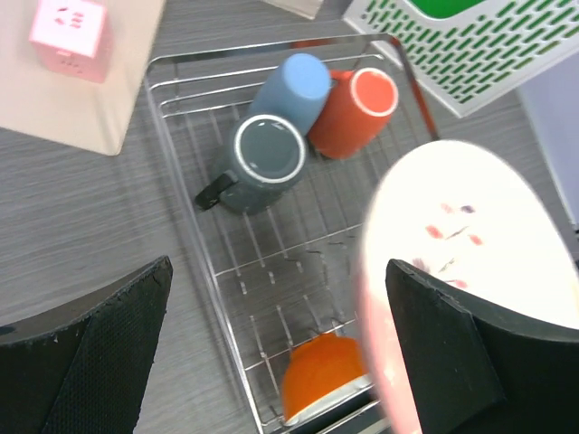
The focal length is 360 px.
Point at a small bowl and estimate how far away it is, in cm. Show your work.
Pixel: (327, 371)
Edge pixels: (300, 345), (333, 406)
Size in pixels = √((333 - 300)² + (406 - 345)²) = 69 px
True size ≈ 6.4 cm
Distance from the camera = focal length · true size / size in pixels = 360 · 6.4 / 69 = 33.4 cm
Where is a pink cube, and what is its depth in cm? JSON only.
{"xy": [71, 36], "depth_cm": 35.4}
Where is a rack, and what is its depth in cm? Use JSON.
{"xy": [274, 267], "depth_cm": 44.1}
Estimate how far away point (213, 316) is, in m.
0.41
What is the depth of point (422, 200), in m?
0.20
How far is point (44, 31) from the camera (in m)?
0.35
